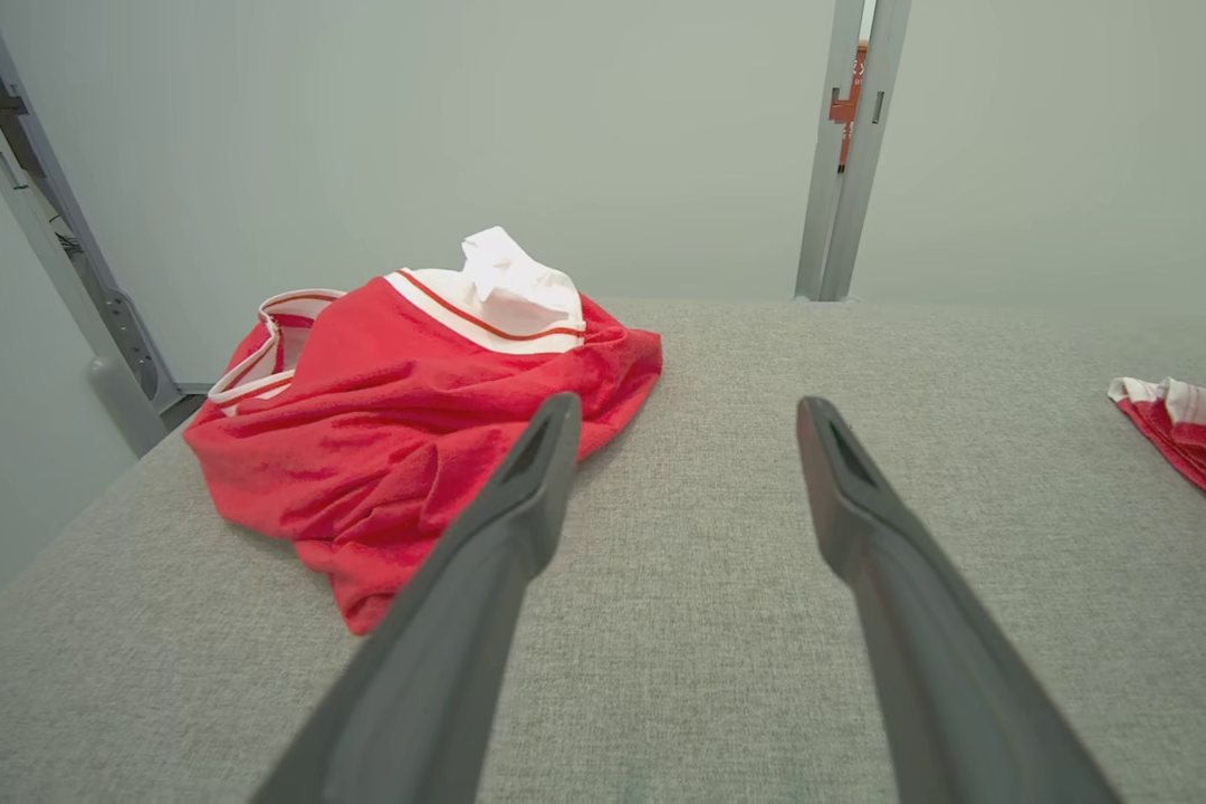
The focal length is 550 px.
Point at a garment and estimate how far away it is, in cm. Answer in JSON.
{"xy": [355, 428], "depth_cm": 22.1}
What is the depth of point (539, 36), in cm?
59.4
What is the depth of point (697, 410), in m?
0.30
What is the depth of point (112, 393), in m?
0.58
